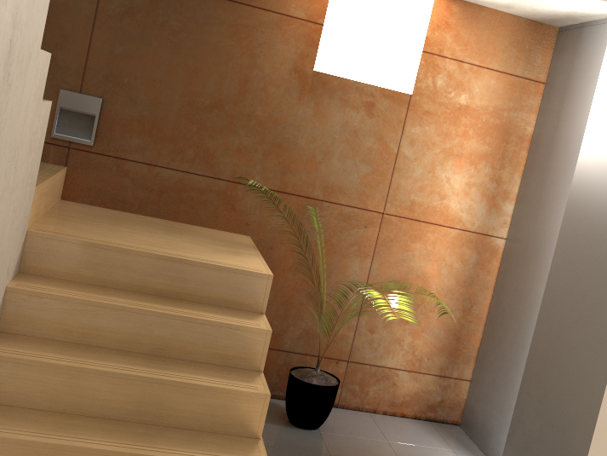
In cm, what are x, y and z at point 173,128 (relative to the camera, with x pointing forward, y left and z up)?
(417, 72, 55)

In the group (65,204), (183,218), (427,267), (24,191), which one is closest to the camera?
(24,191)

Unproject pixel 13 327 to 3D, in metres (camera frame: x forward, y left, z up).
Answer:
(2.96, 1.12, -0.38)

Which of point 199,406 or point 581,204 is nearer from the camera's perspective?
point 199,406

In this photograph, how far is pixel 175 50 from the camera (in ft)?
13.4

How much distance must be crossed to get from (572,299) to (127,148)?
2445 millimetres

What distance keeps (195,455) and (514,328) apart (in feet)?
7.48

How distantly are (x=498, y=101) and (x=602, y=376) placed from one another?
5.89ft

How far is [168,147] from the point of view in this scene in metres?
4.18

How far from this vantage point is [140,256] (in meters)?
3.25

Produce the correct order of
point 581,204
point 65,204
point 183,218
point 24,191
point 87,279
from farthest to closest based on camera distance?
point 183,218, point 65,204, point 581,204, point 87,279, point 24,191

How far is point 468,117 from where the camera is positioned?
4.45 meters

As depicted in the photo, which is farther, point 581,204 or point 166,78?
point 166,78

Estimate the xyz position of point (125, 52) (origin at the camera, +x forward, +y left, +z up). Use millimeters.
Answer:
(4054, 955, 942)

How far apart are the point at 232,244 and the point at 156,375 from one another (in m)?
1.19

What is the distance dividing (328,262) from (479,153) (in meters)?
1.12

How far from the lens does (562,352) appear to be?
3.63 m

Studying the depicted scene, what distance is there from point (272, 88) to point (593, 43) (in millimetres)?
1780

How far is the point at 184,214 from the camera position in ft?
14.0

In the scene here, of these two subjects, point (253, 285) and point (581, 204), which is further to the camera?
point (581, 204)

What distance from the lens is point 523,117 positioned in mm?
4511

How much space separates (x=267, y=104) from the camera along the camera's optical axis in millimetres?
4232

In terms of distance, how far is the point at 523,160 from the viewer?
4.56 metres
